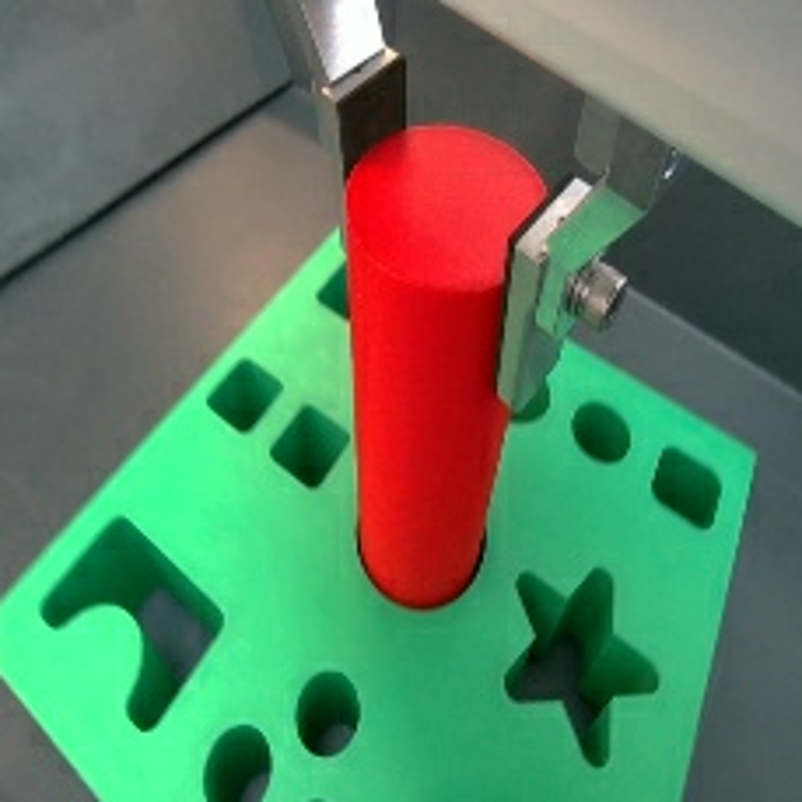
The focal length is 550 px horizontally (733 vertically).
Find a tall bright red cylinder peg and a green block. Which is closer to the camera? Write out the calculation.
Tall bright red cylinder peg: pixel (432, 211), depth ≈ 13.1 cm
Green block: pixel (211, 649), depth ≈ 19.5 cm
Depths: 13.1 < 19.5
Answer: tall bright red cylinder peg
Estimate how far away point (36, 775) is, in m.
0.219
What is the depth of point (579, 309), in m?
0.117
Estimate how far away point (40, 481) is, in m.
0.285
